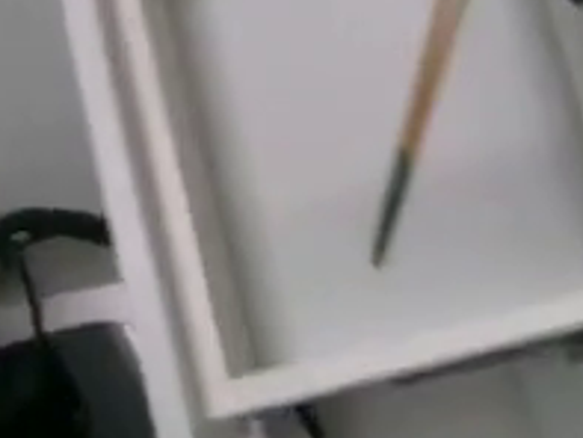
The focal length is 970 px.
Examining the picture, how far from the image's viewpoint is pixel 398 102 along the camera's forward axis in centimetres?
67.5

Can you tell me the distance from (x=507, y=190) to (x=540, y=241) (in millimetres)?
40

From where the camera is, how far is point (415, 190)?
0.66m

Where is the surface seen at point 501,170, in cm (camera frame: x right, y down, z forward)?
(14.2, -3.4, 66.3)

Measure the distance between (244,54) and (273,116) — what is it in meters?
0.05

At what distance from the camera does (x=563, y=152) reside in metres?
0.66

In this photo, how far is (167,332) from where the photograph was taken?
496 mm

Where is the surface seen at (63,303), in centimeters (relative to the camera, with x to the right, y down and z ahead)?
(-19.6, 7.2, 83.4)

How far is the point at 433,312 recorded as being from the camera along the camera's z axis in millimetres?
651

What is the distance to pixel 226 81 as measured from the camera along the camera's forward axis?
68.6 cm

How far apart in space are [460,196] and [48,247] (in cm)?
39.2

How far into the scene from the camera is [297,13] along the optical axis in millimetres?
689

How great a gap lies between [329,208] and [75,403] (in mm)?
321

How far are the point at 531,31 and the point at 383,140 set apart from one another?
0.13 m

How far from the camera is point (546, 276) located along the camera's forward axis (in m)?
0.65

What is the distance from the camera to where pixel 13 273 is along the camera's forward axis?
854 millimetres

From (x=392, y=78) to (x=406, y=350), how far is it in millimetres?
233

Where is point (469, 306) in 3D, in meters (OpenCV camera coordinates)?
(0.117, 0.058, 0.649)
